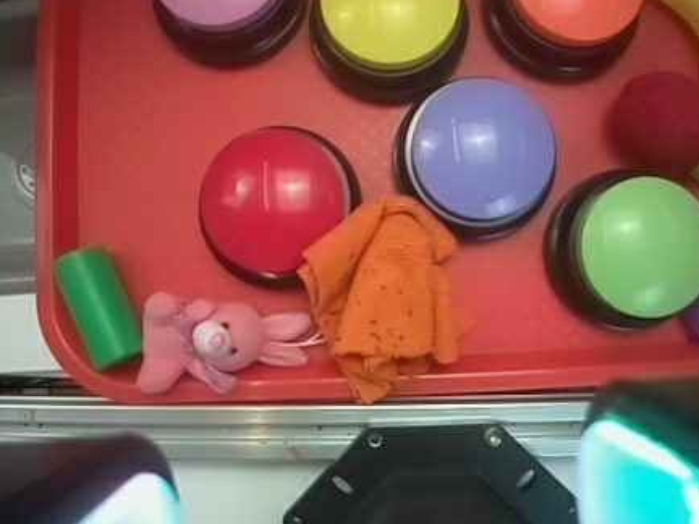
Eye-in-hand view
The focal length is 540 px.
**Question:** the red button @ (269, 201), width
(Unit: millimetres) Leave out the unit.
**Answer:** 79

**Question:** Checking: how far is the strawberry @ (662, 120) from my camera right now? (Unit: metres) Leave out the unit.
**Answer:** 0.259

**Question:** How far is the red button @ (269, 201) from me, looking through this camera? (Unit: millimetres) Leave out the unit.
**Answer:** 266

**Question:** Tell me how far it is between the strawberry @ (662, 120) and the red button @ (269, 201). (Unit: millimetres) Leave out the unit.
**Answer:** 200

